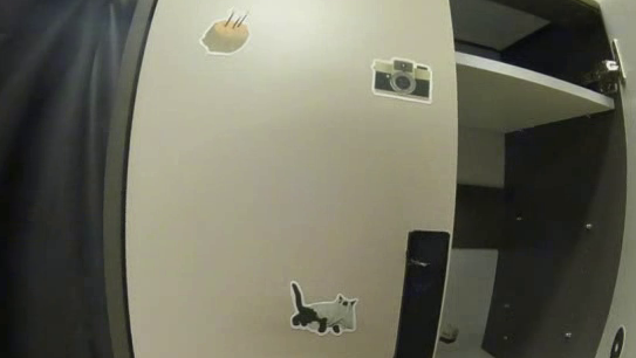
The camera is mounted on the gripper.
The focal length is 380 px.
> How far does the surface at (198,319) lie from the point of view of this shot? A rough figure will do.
Somewhere near 25 cm.
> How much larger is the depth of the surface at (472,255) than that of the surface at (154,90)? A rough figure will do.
33 cm.
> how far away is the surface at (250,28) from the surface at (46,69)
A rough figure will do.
Just about 64 cm.
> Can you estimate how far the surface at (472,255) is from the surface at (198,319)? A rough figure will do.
Straight line: 50 cm.
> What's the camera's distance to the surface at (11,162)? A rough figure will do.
Roughly 54 cm.
